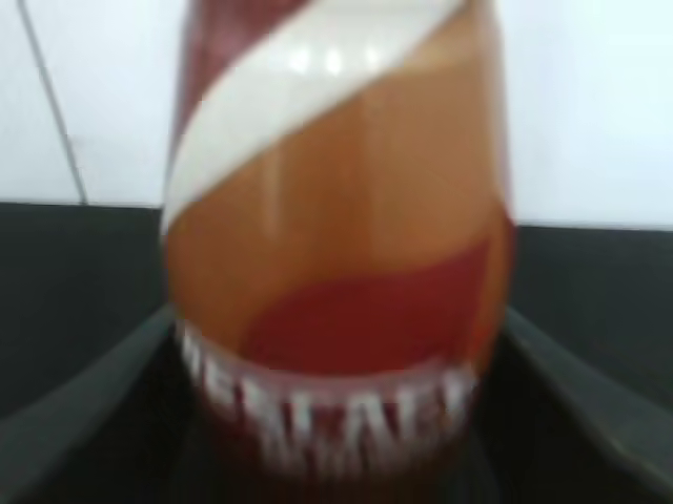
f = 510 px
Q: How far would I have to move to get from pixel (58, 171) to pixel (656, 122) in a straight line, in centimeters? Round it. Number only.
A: 25
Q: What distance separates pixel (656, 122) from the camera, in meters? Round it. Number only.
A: 0.20
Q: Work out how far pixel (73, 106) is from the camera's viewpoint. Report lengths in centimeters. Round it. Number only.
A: 21
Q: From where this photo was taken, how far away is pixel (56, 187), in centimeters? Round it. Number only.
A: 23
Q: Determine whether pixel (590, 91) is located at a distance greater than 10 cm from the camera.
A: yep
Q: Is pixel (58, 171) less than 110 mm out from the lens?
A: nope
